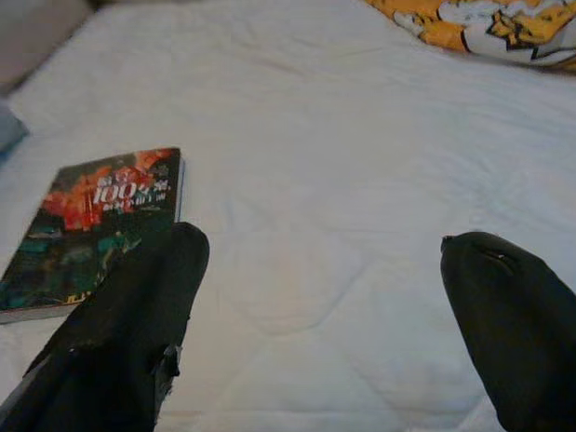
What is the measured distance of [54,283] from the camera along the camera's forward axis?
1.117 ft

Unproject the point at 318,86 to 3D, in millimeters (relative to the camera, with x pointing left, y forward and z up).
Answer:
(-50, 620, 212)

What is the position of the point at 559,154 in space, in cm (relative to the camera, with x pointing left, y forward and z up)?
(-32.3, 44.2, 7.4)

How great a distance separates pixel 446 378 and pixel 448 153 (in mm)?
276

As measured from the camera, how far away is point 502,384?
0.074 metres

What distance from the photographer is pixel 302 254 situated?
0.360m

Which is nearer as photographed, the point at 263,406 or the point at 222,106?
the point at 263,406

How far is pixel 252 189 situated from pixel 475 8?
71.7 cm

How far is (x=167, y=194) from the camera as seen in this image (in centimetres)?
41.7

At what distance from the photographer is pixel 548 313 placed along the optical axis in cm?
6.4

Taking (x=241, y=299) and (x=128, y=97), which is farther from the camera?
(x=128, y=97)

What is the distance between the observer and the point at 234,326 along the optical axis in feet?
1.021

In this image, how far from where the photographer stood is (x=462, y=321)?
0.294 feet

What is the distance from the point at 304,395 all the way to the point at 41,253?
282 millimetres

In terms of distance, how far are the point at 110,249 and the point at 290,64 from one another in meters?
0.485

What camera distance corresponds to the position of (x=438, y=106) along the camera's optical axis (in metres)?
0.545

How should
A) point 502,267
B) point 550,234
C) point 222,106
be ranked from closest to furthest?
point 502,267 < point 550,234 < point 222,106

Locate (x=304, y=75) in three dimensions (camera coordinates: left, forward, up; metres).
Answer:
(-0.029, 0.654, 0.242)

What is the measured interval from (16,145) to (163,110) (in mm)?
208

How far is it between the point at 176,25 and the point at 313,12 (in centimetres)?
33.1

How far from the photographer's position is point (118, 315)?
2.45 inches

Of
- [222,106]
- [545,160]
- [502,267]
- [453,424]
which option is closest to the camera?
[502,267]

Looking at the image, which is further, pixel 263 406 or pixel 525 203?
pixel 525 203
